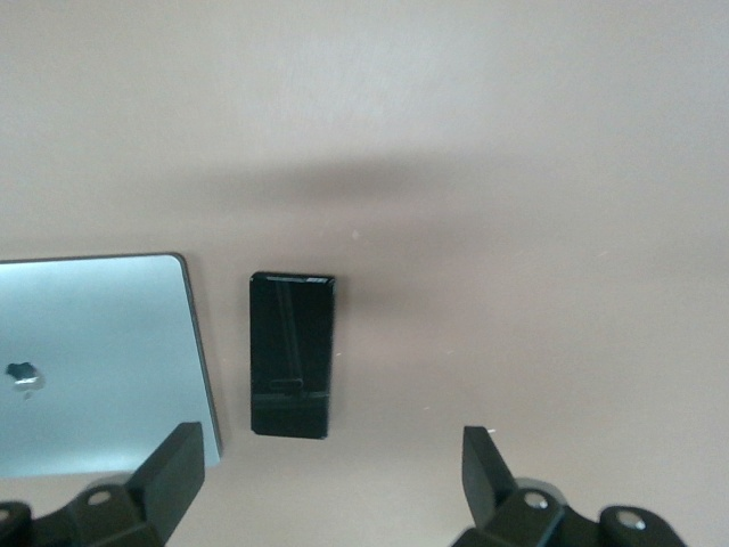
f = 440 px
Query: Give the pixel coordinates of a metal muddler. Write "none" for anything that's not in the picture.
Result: none
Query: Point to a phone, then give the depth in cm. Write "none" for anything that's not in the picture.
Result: [293, 354], 39 centimetres
